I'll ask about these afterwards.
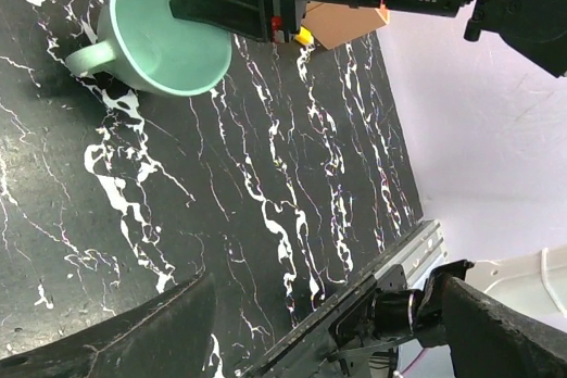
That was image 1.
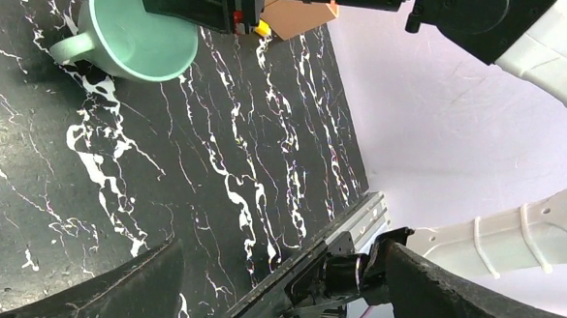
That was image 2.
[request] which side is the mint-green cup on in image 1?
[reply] Left.
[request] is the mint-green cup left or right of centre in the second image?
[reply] Left.
